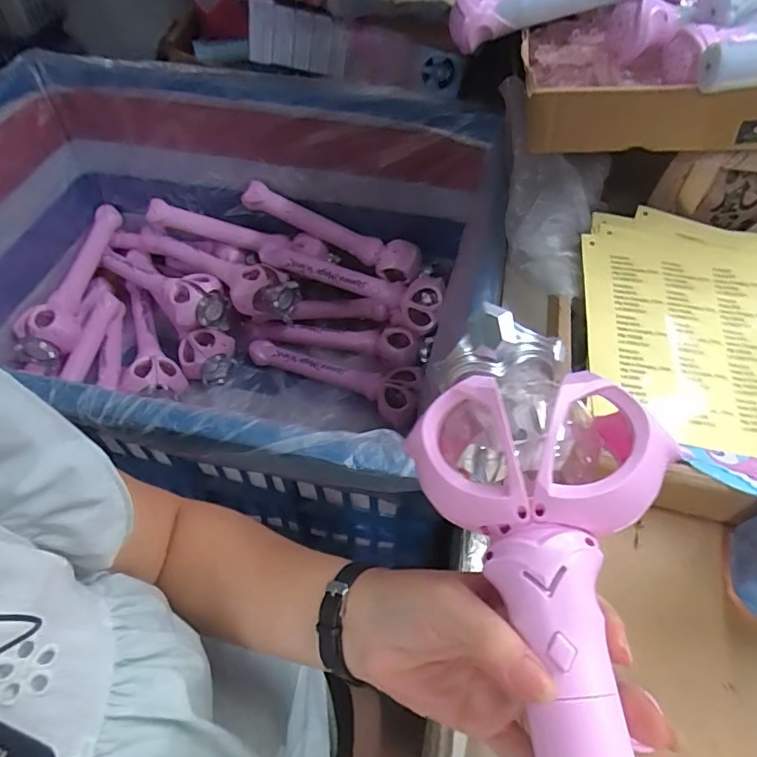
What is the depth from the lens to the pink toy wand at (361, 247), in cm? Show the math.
Edge pixels: (242, 197), (420, 269)
Actual span across the view ≈ 34.1 cm
Apparent span = √((420 − 242)² + (269 − 197)²) = 192 px
Focal length ≈ 520 px
Depth = focal length × actual span / apparent span = 520 × 34.1 / 192 = 92.4 cm
